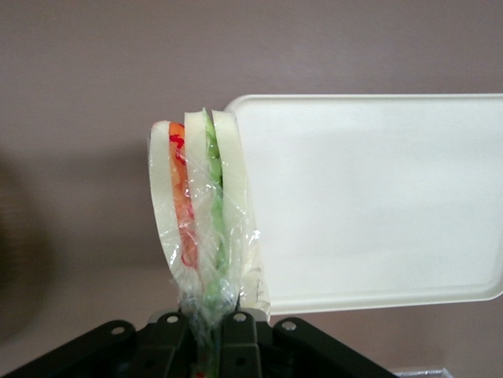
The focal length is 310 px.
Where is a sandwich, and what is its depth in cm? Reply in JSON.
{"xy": [201, 212], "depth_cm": 13.2}
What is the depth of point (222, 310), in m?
0.120
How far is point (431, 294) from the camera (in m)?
0.406
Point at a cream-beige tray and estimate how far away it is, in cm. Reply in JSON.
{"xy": [377, 197], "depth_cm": 36.6}
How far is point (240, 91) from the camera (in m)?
0.325
